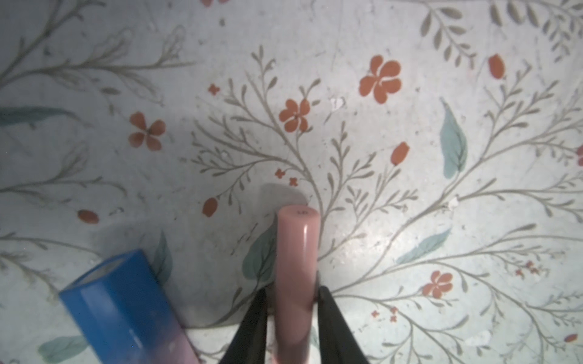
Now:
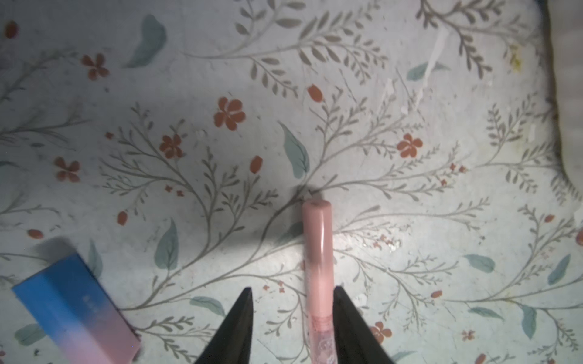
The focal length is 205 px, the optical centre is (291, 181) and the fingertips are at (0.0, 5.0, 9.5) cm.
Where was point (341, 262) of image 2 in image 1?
[472, 290]
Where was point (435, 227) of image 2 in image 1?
out of view
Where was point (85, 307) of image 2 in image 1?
[152, 327]
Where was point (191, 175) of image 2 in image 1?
[313, 158]
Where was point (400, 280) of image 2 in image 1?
[534, 318]
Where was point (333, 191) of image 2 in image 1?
[485, 200]
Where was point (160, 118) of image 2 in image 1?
[288, 74]
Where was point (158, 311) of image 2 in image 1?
[234, 333]
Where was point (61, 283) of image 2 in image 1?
[124, 292]
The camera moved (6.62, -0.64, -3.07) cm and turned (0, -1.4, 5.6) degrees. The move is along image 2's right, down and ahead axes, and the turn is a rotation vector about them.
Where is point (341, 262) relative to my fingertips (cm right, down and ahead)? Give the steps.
In image 1: (472, 290)
Lens distortion: small
Corrected for the turn = (472, 290) rotated by (0, 1.4, -5.6) degrees = (491, 274)
Shift in x = 491 - 341 = 150 px
Pixels from centre = 491 - 291 = 200 px
Depth = (focal length · move right - pixels from centre · move ahead) / shift = (205 · 6.62 - 200 · (-3.07)) / 150 = (1357.1 - (-614)) / 150 = 1971.1 / 150 = 13.1 cm
Right of the camera ≈ 3.2 cm
Down from the camera ≈ 4.8 cm
From the fingertips = (right, down, depth) - fingertips = (3.2, 4.8, 13.1) - (0.0, 5.0, 9.5) = (3.2, -0.2, 3.6) cm
Between the fingers? no
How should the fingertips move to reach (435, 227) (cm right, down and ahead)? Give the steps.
In image 1: out of view, so can't triangulate
Depth by eye ≈ 13.0 cm
Right of the camera ≈ 9.2 cm
Down from the camera ≈ 2.7 cm
From the fingertips = (right, down, depth) - fingertips = (9.2, 2.7, 13.0) - (0.0, 5.0, 9.5) = (9.2, -2.3, 3.5) cm
Between the fingers? no
